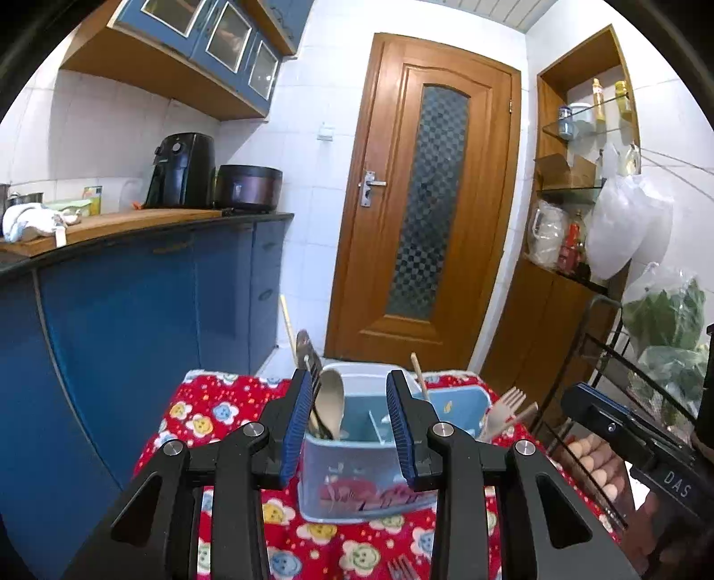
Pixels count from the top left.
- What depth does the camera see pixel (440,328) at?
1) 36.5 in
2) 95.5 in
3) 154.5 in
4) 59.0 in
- 4
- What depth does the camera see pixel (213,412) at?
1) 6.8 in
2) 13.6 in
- 2
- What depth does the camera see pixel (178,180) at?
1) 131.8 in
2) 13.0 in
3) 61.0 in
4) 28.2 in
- 4
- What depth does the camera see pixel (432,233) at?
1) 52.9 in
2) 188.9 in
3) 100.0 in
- 1
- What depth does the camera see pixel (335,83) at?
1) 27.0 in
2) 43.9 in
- 2
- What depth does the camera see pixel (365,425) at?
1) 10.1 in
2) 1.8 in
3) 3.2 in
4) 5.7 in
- 1
